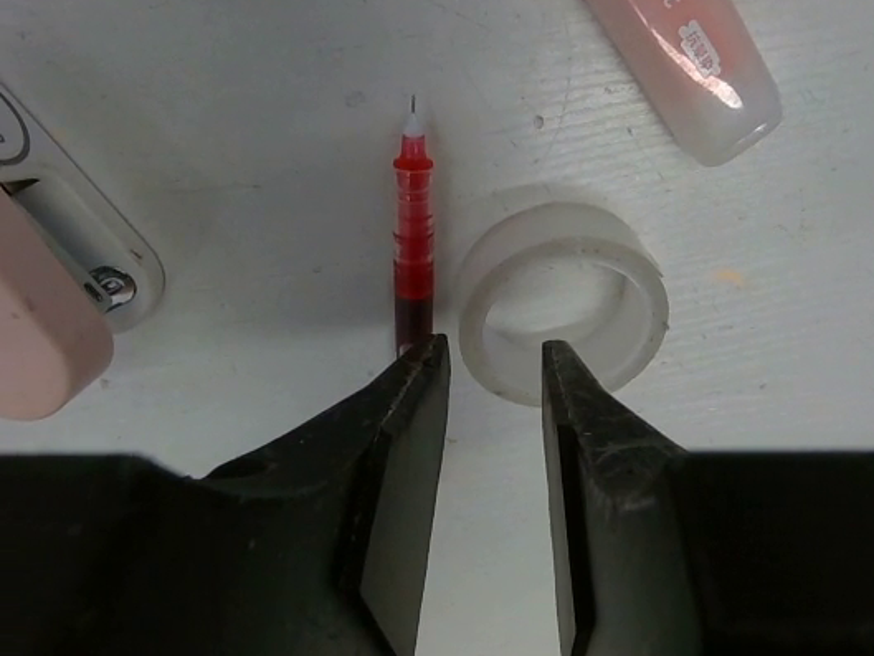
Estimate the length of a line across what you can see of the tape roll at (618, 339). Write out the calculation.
True span: about 5.1 cm
Edges: (460, 322), (662, 280)
Span in the image = sqrt((662 - 460)^2 + (322 - 280)^2) = 206 px
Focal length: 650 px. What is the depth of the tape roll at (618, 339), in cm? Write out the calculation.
Distance = focal length * true span / span in the image = 650 * 5.1 / 206 = 16.1 cm
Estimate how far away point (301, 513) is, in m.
0.05
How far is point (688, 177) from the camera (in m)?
0.16
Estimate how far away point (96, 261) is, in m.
0.14
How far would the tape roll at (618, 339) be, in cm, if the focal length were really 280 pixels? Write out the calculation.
Distance = focal length * true span / span in the image = 280 * 5.1 / 206 = 6.9 cm
